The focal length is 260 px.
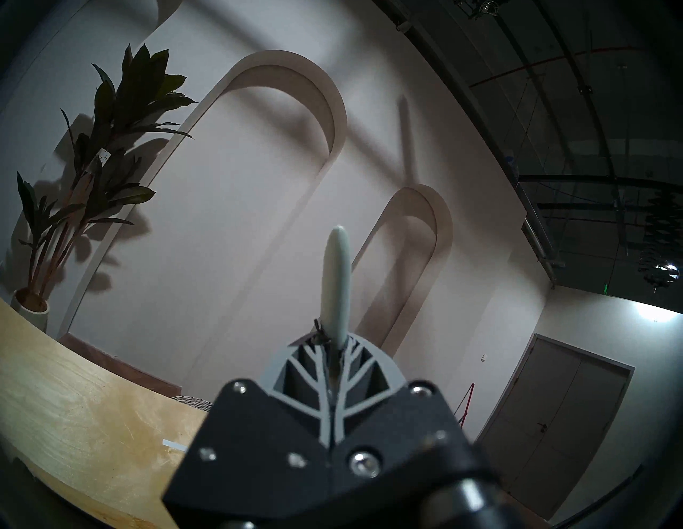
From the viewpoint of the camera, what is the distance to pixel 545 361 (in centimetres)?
330.6

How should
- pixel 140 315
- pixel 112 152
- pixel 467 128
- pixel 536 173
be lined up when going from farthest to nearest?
pixel 536 173
pixel 467 128
pixel 140 315
pixel 112 152

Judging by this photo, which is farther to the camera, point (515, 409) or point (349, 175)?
point (515, 409)

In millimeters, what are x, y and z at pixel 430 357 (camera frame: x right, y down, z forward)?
(868, 866, 2292)

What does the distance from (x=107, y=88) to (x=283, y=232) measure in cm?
117.1

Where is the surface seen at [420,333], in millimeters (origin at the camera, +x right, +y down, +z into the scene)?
(728, 613, 2187)

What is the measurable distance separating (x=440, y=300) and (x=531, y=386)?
2.595 meters

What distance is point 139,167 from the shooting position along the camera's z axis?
1.167 metres

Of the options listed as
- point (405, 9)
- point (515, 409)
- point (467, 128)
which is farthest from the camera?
point (515, 409)

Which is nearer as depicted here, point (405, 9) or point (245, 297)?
point (245, 297)

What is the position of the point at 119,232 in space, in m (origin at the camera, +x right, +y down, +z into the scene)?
(-1.234, -0.169, 1.332)

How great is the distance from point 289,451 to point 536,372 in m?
4.659

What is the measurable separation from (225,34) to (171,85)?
1.987 ft

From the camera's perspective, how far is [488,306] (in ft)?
9.692

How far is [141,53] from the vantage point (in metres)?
0.813

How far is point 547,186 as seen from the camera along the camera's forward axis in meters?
3.554

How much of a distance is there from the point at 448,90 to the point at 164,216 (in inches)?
92.97

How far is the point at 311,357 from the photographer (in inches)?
3.87

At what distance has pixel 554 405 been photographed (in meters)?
2.891

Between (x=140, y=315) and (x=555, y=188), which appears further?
(x=555, y=188)

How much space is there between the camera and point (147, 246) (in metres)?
1.409

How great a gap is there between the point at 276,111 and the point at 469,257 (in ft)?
6.674

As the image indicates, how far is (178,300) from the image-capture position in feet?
4.960
